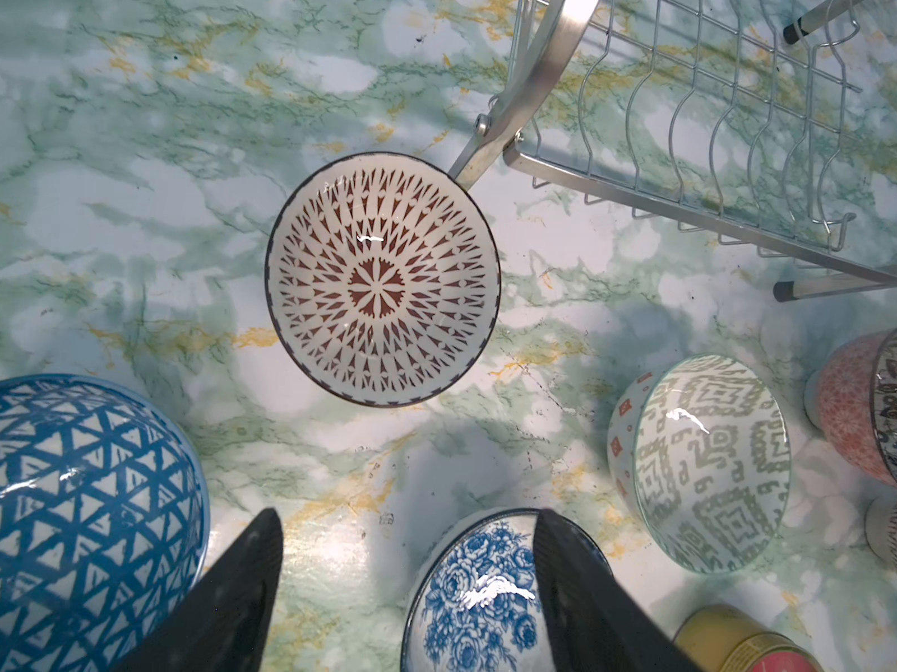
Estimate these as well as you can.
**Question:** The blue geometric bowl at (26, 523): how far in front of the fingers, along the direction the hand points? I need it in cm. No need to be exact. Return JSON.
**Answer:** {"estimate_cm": 5}

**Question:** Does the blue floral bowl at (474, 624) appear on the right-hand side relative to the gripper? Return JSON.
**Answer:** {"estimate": true}

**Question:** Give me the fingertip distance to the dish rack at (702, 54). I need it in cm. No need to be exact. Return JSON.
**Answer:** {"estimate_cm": 43}

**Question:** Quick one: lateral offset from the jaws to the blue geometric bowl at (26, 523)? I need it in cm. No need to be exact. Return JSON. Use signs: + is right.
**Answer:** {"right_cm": -17}

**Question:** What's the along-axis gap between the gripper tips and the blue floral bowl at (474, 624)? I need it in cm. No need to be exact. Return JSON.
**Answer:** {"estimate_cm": 6}

